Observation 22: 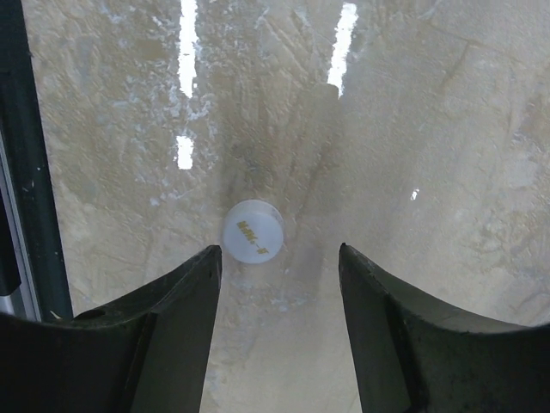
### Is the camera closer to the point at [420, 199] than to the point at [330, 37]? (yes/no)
no

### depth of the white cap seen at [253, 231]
159 mm

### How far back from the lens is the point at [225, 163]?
157 mm

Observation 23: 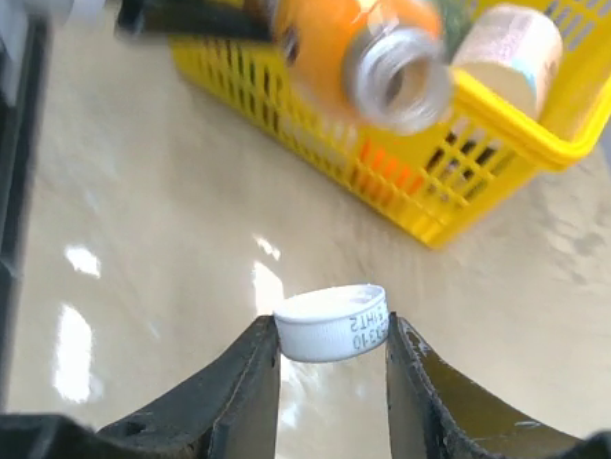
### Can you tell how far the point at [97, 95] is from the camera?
624 mm

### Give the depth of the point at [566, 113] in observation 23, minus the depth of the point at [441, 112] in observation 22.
321 mm

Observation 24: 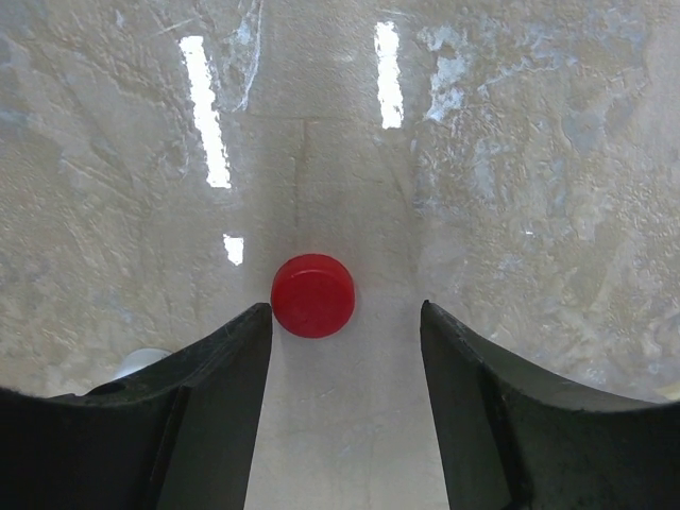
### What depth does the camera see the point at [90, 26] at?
128 mm

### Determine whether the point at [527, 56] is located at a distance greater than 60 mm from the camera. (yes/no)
yes

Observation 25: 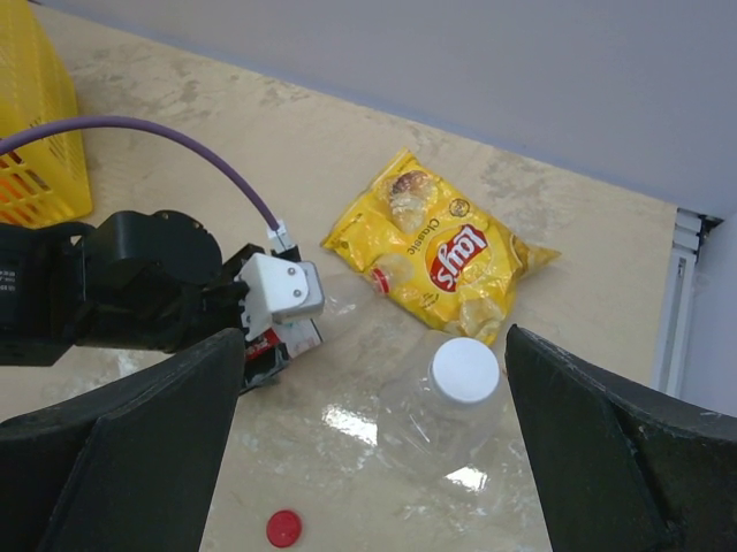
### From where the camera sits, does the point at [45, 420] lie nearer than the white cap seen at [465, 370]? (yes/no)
yes

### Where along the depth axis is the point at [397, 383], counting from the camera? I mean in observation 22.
74 mm

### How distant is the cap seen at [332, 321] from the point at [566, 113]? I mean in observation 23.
430 mm

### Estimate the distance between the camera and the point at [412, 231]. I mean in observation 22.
176 mm

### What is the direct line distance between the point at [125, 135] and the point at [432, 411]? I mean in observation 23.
582 mm

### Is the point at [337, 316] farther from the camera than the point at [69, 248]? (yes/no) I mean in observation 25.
yes

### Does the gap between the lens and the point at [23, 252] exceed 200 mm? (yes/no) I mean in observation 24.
no

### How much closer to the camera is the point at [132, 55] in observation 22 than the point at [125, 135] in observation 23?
469 mm

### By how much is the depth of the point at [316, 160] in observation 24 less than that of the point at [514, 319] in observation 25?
370 mm

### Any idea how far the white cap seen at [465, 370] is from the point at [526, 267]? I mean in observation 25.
266 mm

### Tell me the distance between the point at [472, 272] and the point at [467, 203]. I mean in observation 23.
135 mm

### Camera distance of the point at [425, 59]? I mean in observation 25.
568 mm

